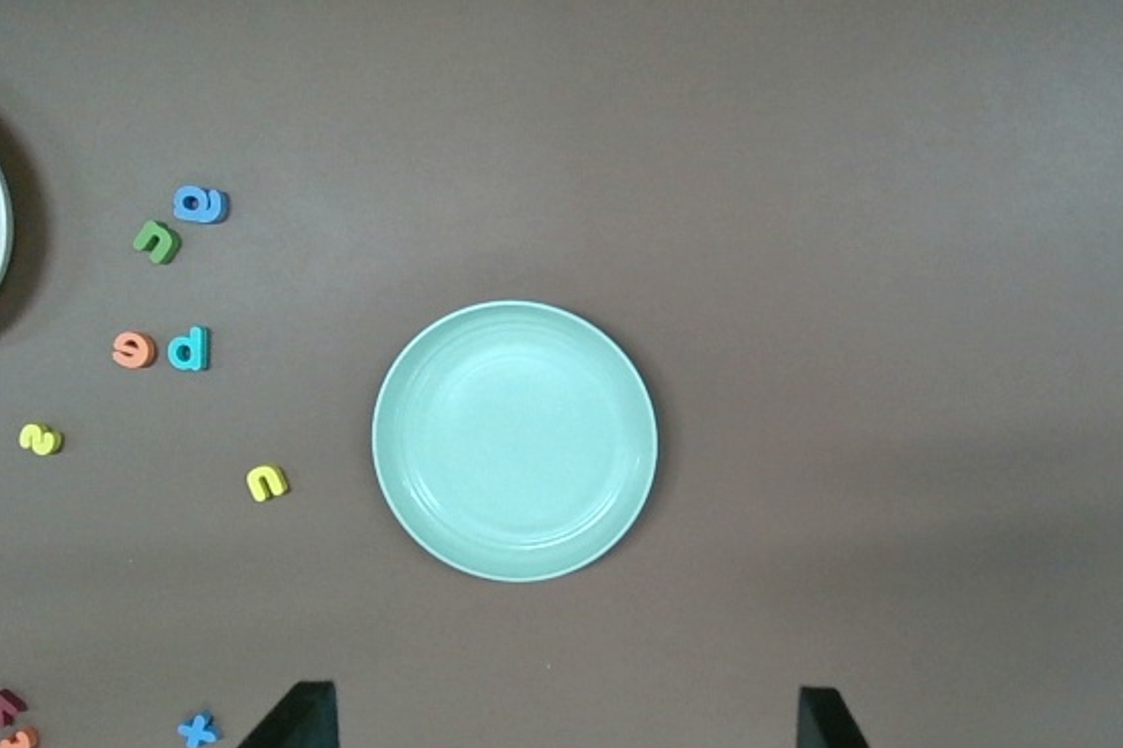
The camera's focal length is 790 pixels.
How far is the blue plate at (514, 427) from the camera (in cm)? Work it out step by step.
Actual size ~ 19.8 cm
Edge pixels: (373, 441), (656, 441)
Size in the image = 656 - 373 = 283 px
Depth = focal length * actual size / size in the image = 790 * 19.8 / 283 = 55.3 cm
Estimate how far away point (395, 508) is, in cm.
55.2
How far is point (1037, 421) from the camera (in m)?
0.557
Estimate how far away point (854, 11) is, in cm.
52.1
